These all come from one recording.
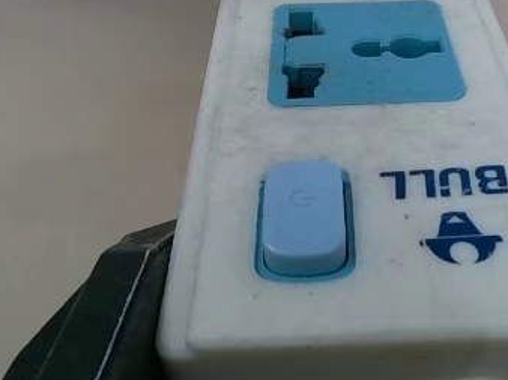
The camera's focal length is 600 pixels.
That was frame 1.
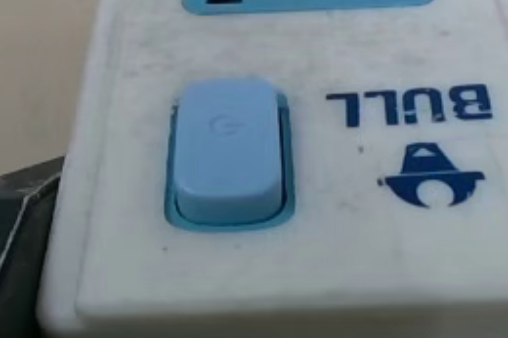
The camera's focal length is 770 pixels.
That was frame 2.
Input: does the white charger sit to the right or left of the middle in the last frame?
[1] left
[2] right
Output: [2] right
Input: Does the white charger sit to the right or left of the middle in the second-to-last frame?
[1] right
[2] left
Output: [1] right
